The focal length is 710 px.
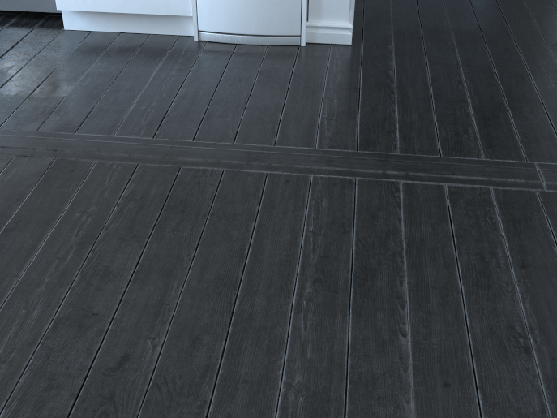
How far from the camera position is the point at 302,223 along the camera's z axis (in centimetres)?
254

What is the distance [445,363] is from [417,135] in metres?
1.31

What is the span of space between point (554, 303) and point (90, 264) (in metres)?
1.46

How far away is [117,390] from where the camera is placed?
1.92 metres

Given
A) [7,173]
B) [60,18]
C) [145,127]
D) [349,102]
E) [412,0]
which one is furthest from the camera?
[412,0]

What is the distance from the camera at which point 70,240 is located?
2.45 metres

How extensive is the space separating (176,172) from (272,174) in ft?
1.24

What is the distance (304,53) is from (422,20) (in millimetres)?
902

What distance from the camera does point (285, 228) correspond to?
2.51m

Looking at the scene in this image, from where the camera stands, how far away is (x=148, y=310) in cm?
217

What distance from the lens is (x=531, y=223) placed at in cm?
254

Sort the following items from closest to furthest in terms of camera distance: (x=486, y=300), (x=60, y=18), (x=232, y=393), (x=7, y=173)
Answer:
(x=232, y=393) < (x=486, y=300) < (x=7, y=173) < (x=60, y=18)

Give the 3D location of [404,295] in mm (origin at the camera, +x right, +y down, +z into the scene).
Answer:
(388, 263, 2232)

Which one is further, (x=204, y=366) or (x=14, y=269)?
(x=14, y=269)

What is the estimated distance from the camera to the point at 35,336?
2.08 metres

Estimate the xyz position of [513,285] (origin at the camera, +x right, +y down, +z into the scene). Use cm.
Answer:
(74, 24, 227)

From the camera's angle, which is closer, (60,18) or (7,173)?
(7,173)

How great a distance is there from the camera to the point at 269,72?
3.60 metres

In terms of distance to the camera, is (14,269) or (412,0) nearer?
(14,269)

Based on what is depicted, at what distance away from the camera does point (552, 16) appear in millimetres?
4316

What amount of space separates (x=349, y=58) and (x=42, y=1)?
185cm

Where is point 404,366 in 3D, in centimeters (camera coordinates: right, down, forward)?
(34, 43, 199)

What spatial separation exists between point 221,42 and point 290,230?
5.83ft
